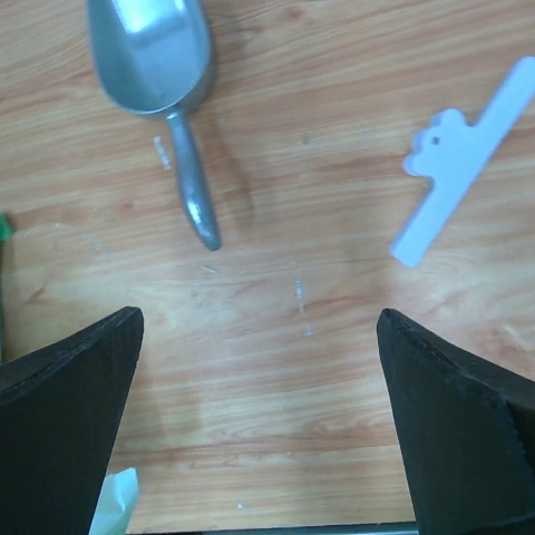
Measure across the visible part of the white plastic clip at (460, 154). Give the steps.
True span ≈ 4.5 cm
Edges: (424, 129), (481, 168)
Apparent span = √((481 − 424)² + (168 − 129)²) = 69 px
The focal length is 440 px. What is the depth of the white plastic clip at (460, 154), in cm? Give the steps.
Distance from the camera = focal length × true span / apparent span = 440 × 4.5 / 69 = 28.7 cm
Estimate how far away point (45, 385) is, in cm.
8.7
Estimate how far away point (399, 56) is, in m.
0.29
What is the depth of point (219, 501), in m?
0.33
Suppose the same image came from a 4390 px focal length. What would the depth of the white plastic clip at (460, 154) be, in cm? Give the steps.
Distance from the camera = focal length × true span / apparent span = 4390 × 4.5 / 69 = 286.3 cm
